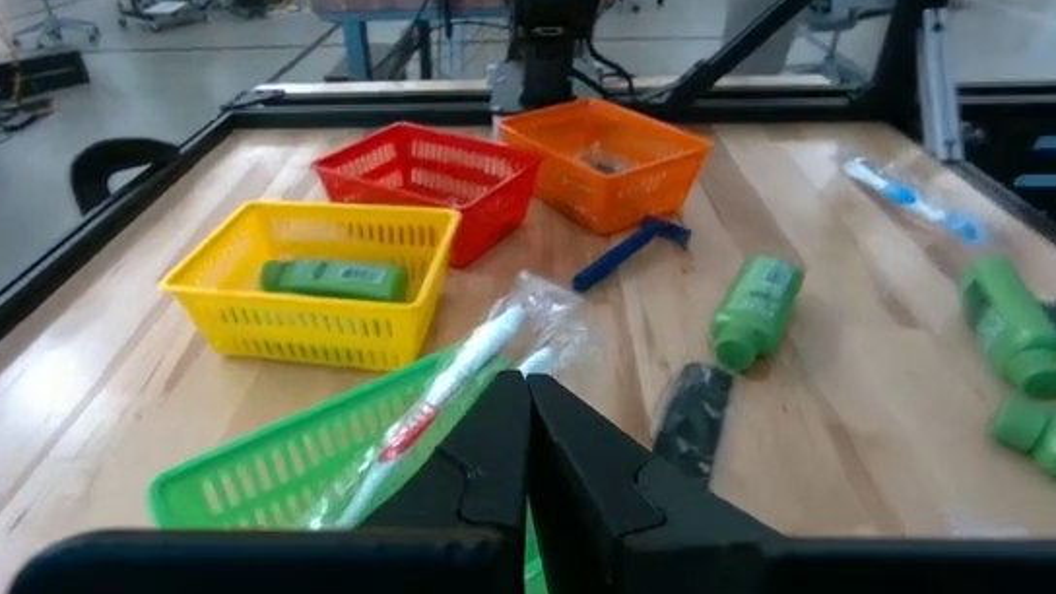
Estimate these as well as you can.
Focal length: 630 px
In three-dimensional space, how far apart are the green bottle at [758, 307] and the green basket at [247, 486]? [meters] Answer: 0.289 meters
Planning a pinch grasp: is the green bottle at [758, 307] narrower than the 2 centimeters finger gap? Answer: no
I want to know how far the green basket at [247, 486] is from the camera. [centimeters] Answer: 25.8 centimeters
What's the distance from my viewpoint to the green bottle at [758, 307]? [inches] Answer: 14.3 inches
